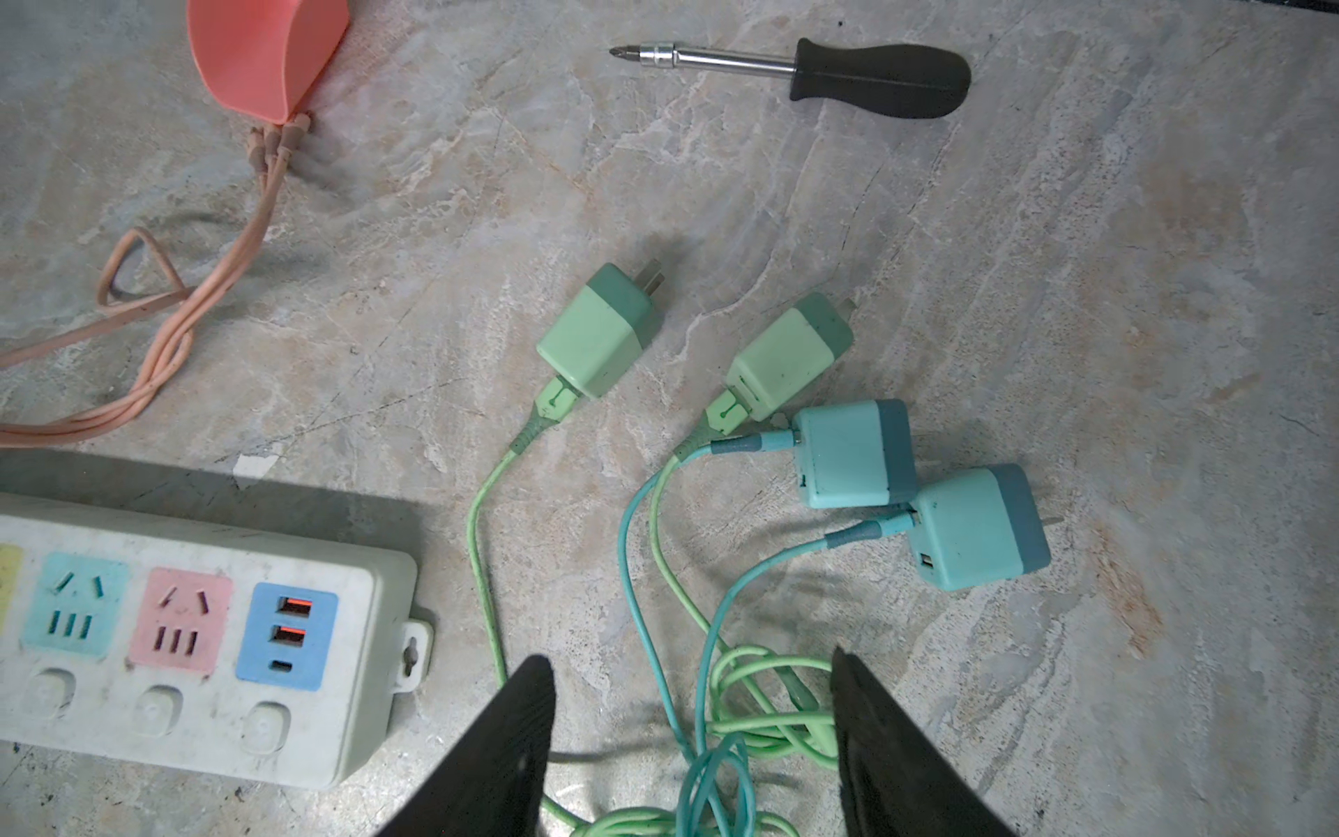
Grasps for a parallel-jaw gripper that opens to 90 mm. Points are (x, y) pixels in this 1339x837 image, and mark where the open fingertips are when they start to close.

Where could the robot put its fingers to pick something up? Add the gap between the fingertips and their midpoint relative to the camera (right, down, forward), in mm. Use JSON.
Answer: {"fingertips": [[515, 386], [696, 308]], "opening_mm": 89, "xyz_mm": [-37, -28, 215]}

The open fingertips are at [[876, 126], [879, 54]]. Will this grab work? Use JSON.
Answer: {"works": true}

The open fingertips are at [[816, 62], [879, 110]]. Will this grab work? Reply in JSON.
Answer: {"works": false, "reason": "too_narrow"}

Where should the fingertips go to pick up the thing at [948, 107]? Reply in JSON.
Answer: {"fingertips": [[847, 146], [852, 31]]}

